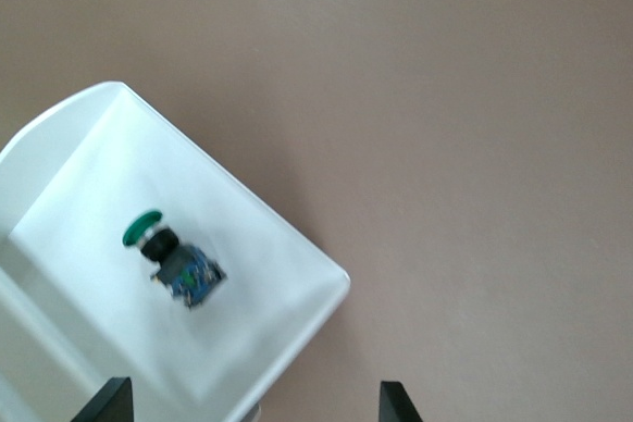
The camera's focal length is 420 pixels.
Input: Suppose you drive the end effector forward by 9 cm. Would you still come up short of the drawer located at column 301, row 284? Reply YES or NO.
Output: YES
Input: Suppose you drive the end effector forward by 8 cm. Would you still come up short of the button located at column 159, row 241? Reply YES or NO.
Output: YES
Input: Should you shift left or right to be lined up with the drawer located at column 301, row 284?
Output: I'd say right.
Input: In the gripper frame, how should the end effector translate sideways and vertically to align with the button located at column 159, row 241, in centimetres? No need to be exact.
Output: You'd move 9 cm to the left and 4 cm up.
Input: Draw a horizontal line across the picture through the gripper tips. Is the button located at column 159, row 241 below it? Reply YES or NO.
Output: NO.
